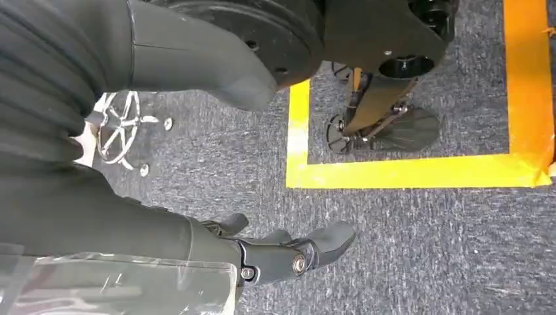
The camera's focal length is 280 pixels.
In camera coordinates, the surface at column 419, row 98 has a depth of 60.4 cm.
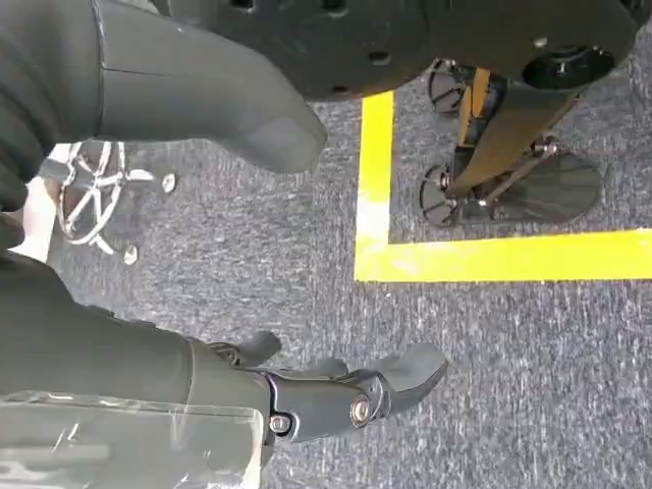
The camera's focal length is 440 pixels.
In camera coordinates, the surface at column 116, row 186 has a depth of 112.2 cm.
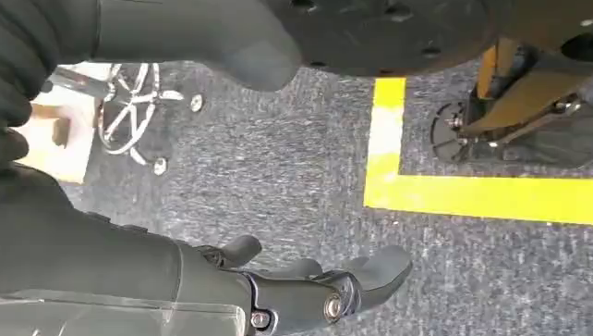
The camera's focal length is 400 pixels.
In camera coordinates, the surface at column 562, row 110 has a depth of 35.9 cm.
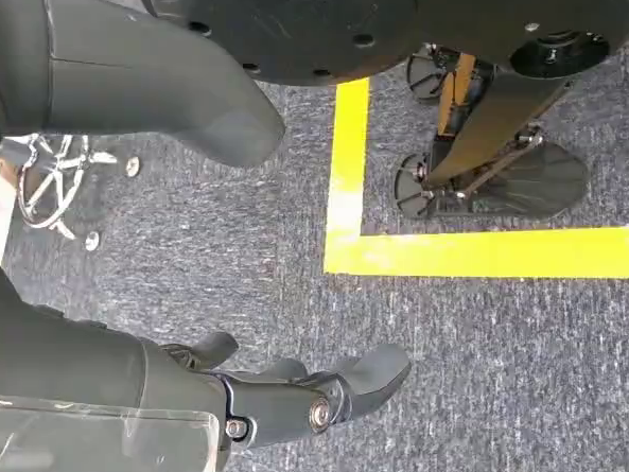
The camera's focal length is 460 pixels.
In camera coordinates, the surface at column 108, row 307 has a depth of 101.1 cm.
